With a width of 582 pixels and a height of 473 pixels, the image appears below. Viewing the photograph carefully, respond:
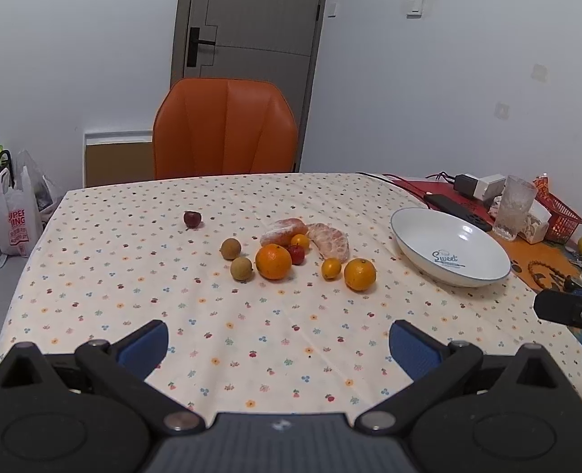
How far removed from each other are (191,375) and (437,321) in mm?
278

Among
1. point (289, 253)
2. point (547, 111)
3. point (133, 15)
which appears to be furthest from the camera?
point (133, 15)

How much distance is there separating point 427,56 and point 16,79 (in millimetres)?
2088

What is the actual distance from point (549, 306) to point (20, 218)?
1.904 metres

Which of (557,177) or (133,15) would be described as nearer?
(557,177)

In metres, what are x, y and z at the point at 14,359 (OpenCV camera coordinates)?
(-0.078, 0.035, 0.066)

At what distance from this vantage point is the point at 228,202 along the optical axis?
56.0 cm

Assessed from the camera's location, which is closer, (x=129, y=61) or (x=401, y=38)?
(x=401, y=38)

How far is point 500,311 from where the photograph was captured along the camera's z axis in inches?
15.45

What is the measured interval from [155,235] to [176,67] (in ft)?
5.254

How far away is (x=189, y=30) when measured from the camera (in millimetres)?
1557

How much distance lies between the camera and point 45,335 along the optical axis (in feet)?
0.819

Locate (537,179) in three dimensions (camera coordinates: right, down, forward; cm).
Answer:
(73.8, -17.3, 79.3)

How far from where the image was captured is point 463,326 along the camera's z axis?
0.356 m

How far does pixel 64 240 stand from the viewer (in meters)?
0.386

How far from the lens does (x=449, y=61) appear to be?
106.1 cm

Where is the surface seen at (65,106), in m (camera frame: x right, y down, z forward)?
(-1.259, -0.739, 1.461)

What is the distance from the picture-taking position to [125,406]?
59 millimetres

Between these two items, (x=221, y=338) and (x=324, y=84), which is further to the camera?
(x=324, y=84)

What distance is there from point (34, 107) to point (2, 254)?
2.745ft

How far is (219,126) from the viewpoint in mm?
1092

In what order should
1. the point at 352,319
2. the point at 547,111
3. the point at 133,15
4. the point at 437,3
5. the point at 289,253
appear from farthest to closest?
the point at 133,15
the point at 437,3
the point at 547,111
the point at 289,253
the point at 352,319

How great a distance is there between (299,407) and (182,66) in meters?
1.889
